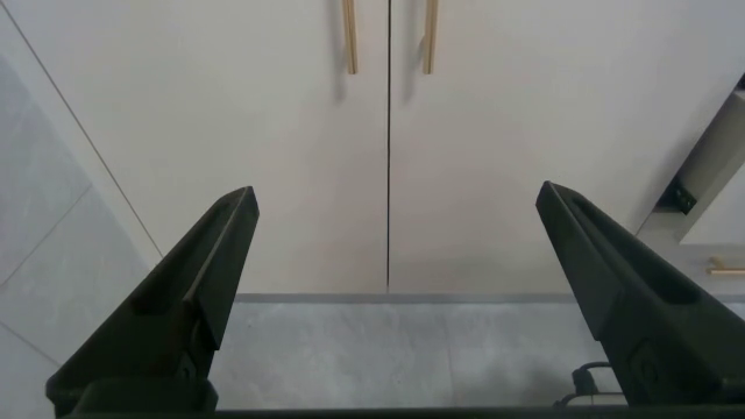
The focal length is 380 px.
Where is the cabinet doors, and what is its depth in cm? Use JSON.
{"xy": [524, 151], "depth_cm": 47.0}
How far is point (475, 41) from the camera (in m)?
0.375
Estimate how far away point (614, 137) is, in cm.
45.8
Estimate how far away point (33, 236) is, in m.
0.441
